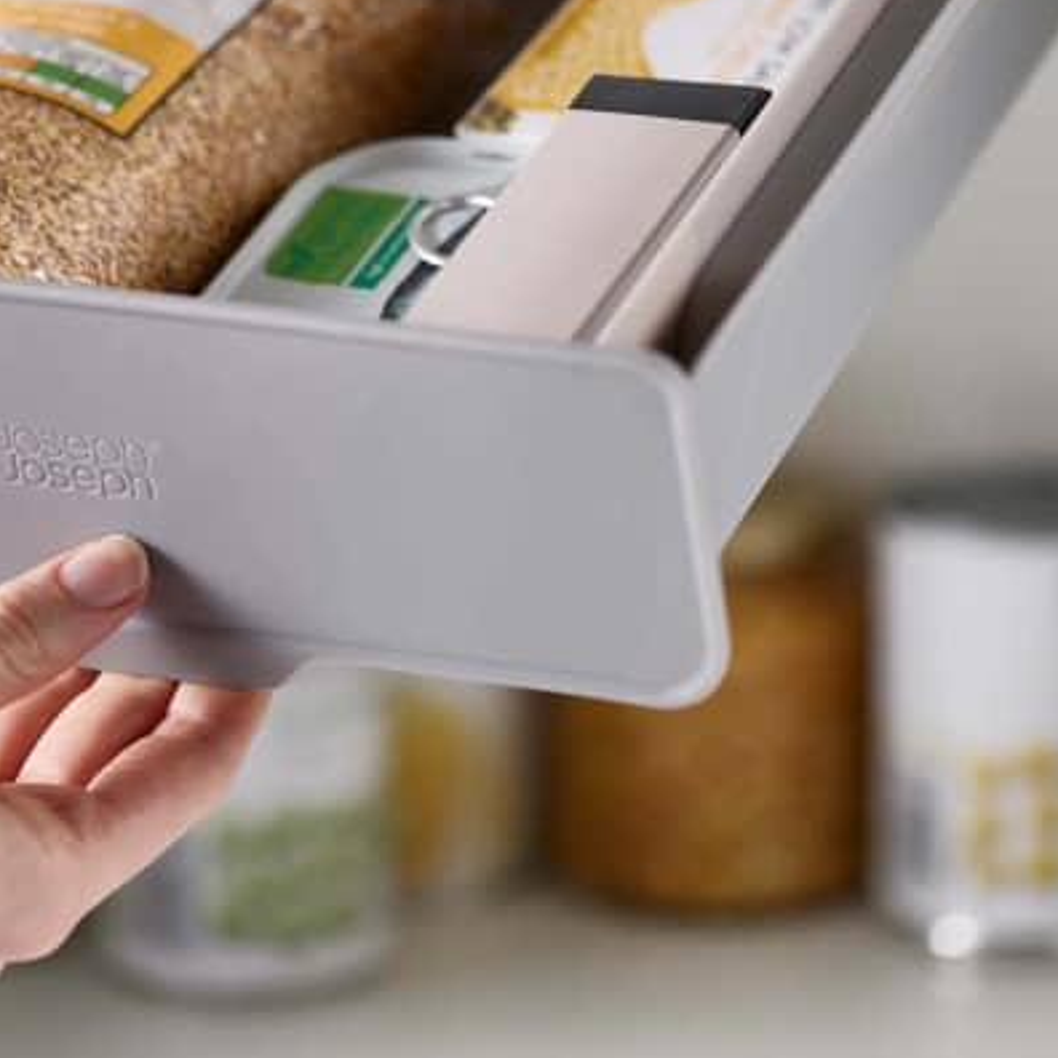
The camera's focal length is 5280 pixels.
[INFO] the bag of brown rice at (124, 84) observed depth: 1011 mm
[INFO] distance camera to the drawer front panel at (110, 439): 932 mm
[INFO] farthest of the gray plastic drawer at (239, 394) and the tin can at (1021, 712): the tin can
